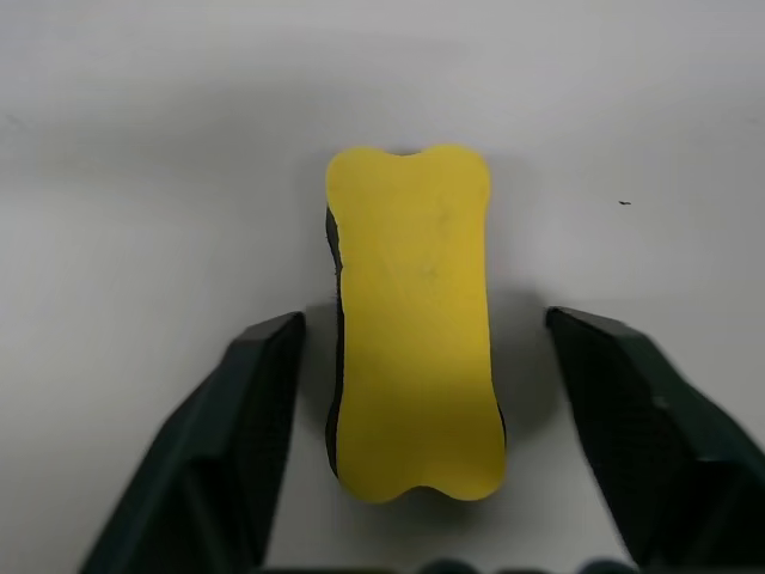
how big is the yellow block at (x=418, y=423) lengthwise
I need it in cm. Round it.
That's around 7 cm.
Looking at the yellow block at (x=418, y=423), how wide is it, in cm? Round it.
Just about 3 cm.
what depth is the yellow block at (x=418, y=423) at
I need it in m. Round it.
Approximately 0.09 m.
